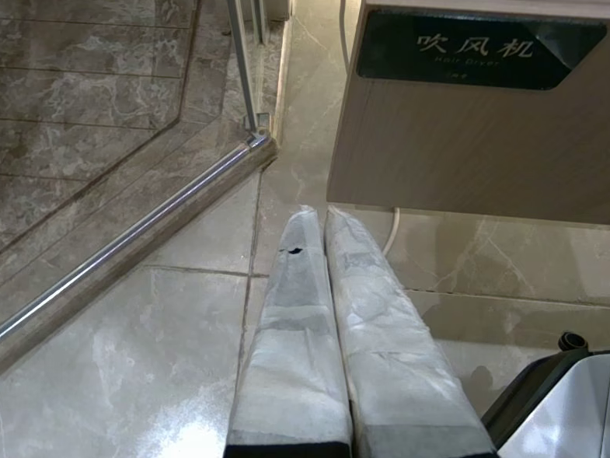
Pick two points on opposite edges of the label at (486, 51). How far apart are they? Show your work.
True size: about 9.9 cm
Edge pixels: (360, 43), (583, 58)
Size in pixels = sqrt((583 - 360)^2 + (58 - 43)^2) = 224 px
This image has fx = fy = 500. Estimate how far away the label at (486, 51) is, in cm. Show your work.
Depth = focal length * true size / size in pixels = 500 * 9.9 / 224 = 22.1 cm
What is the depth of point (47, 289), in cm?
60.0
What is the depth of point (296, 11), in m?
0.738
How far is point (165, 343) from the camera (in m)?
0.619
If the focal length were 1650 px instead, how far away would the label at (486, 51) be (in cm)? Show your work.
Depth = focal length * true size / size in pixels = 1650 * 9.9 / 224 = 72.9 cm
